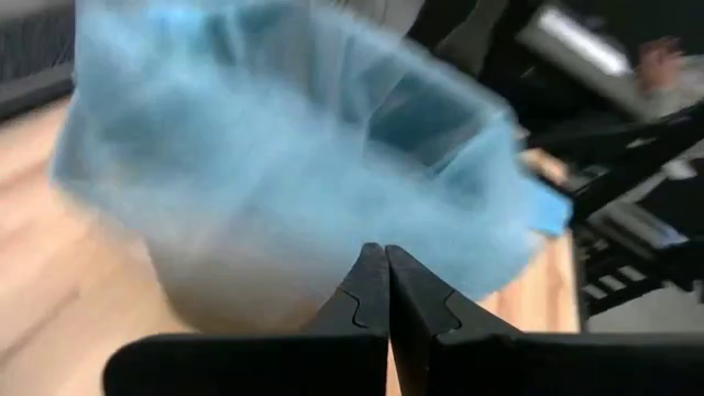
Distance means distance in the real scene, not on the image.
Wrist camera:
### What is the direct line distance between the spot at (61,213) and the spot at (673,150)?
82.0cm.

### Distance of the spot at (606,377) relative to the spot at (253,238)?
9.5cm.

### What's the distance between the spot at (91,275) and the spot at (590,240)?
81.0cm.

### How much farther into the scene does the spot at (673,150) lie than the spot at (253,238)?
44.8cm.

